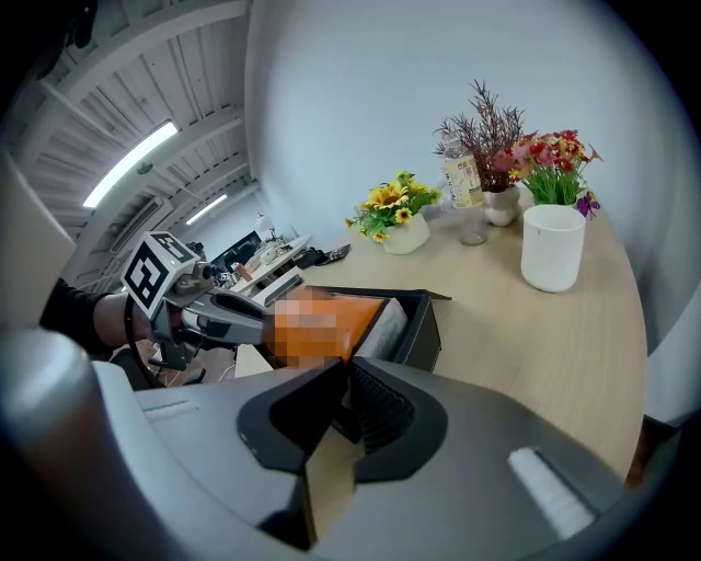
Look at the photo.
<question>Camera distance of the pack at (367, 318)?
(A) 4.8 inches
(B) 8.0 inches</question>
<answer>A</answer>
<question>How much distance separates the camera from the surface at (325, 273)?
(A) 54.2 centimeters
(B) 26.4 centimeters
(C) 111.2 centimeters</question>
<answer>A</answer>
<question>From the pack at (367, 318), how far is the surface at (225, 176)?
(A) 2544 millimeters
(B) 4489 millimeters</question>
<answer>B</answer>
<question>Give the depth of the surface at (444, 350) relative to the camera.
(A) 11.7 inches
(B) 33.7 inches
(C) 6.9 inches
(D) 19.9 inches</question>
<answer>C</answer>
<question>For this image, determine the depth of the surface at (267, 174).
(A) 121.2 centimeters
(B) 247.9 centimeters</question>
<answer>B</answer>
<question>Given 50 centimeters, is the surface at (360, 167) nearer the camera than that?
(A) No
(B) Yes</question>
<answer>A</answer>
